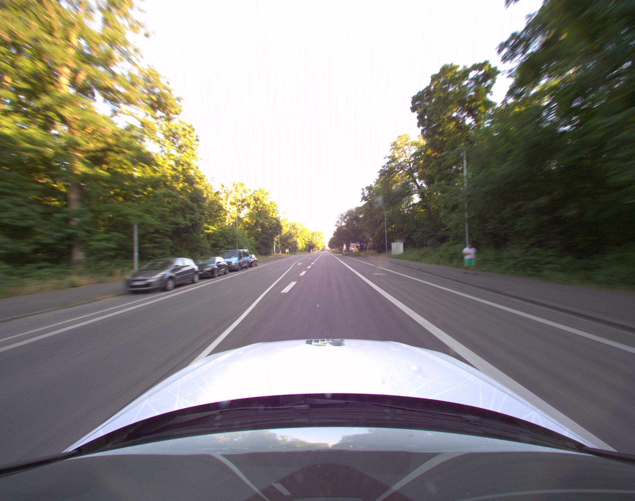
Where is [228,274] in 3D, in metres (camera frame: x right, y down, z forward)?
(-7.07, 1.86, 17.92)

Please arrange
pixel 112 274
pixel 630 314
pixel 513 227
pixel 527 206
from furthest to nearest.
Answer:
pixel 112 274
pixel 513 227
pixel 527 206
pixel 630 314

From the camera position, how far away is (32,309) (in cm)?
726

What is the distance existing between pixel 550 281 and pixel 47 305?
60.0 ft

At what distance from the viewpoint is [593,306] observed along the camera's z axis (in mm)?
5737

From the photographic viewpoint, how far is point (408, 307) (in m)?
6.17

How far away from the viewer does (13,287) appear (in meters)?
9.36

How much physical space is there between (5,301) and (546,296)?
1774 centimetres

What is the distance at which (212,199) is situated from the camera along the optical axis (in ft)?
114

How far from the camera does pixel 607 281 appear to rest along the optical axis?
848 cm

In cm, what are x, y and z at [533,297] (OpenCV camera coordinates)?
(623, 140, 699)

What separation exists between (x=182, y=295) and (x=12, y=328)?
3963 millimetres

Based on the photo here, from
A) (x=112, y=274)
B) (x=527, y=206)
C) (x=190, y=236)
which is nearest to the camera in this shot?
(x=527, y=206)

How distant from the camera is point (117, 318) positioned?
5.91 m

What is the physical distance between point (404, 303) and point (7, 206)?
17.3 m

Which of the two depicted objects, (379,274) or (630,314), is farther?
(379,274)

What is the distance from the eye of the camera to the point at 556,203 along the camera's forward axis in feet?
37.3

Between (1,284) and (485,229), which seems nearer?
(1,284)

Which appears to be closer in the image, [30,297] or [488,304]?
[488,304]

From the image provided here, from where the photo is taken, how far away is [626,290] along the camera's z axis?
24.1 feet

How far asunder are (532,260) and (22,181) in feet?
83.8

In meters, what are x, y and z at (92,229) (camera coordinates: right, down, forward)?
(-13.33, -1.10, 13.82)

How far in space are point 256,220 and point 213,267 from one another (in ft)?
172
